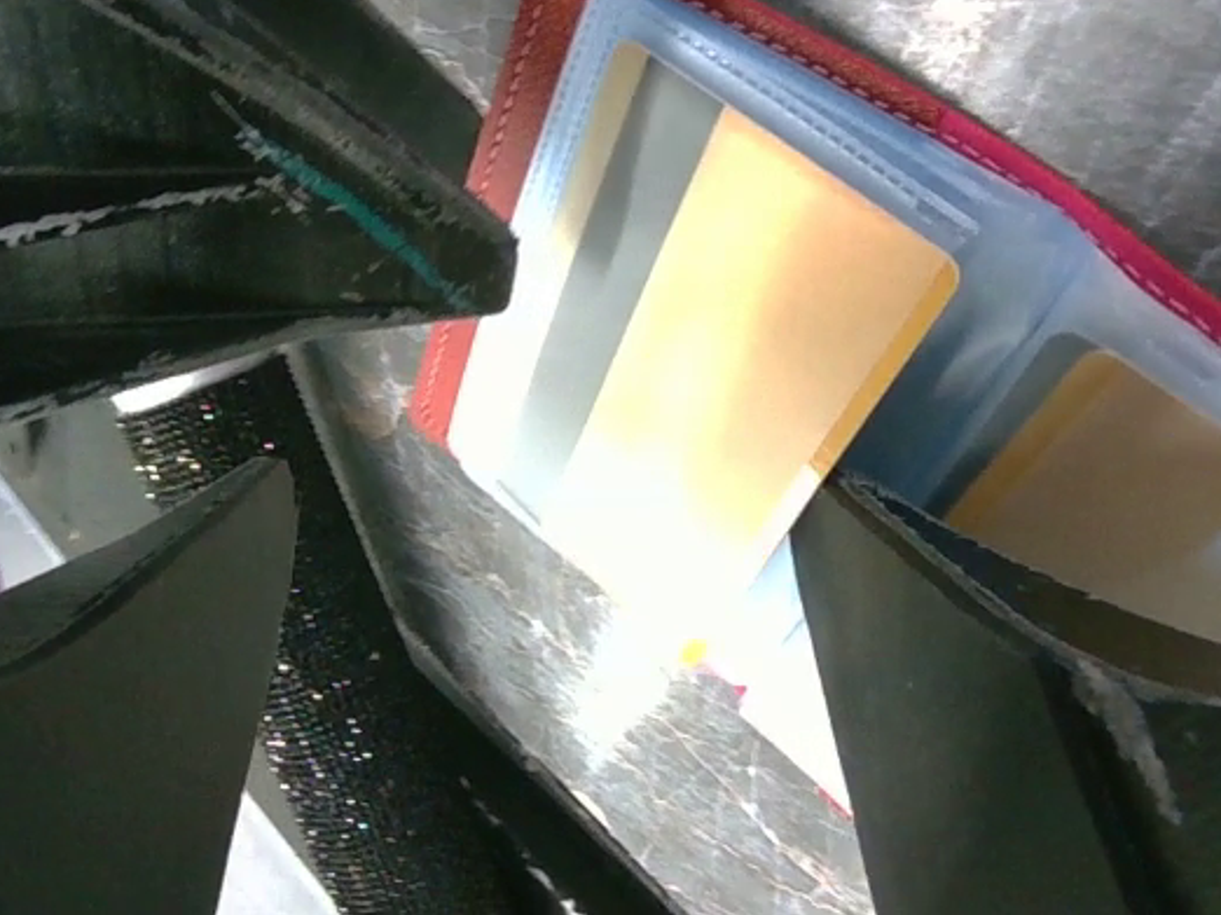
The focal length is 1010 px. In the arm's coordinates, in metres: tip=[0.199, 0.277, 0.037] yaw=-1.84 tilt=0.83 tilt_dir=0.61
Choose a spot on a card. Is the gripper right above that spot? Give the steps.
Card: pixel (1116, 497)
Where the gripper would land: (595, 448)
Offset right in the picture ≈ 0.071 m
Offset up in the picture ≈ 0.014 m (as if seen from straight overhead; perspective puts the point's pixel below the landing spot)
Picture right, in the arm's axes = (cos(yaw), sin(yaw)) = (cos(-1.84), sin(-1.84)) = (-0.266, -0.964)
Picture up, in the arm's axes = (-sin(yaw), cos(yaw)) = (0.964, -0.266)
Move = offset right · picture right + offset up · picture up = 0.071 · (-0.266, -0.964) + 0.014 · (0.964, -0.266) = (-0.005, -0.072) m
Goal = tip + move = (0.199, 0.277) + (-0.005, -0.072) = (0.194, 0.205) m
Length of the move = √((-0.005)² + (-0.072)²) = 0.072 m
Lined up (within 0.02 m)? 0.072 ≥ 0.02, so no
